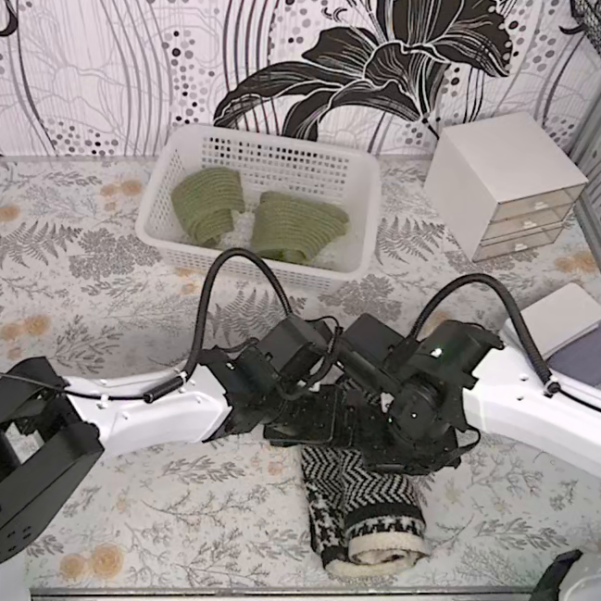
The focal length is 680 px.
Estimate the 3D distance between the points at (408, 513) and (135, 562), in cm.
32.8
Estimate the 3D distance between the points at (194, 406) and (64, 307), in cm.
50.0
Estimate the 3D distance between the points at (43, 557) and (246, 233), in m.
0.555
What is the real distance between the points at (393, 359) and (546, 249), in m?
0.597
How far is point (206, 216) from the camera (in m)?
1.060
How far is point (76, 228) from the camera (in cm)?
113.7
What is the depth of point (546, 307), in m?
0.982
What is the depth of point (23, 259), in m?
1.101
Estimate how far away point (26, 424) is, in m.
0.520
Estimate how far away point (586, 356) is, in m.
0.955
